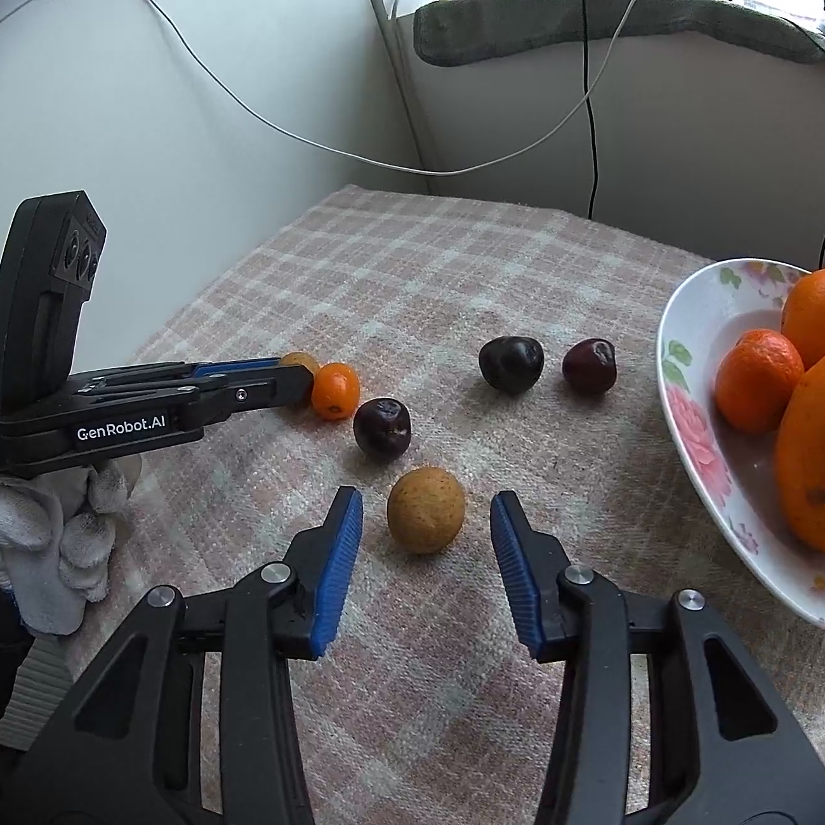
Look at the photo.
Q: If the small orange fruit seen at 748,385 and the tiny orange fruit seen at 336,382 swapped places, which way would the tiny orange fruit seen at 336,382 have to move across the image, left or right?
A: Right.
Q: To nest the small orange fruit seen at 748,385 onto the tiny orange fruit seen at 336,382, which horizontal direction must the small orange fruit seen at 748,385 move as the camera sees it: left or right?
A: Left.
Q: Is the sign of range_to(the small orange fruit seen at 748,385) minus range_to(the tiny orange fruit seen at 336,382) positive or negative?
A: Negative.
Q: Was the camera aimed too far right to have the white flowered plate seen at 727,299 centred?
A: No.
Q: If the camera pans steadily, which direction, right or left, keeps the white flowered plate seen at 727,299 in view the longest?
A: Right.
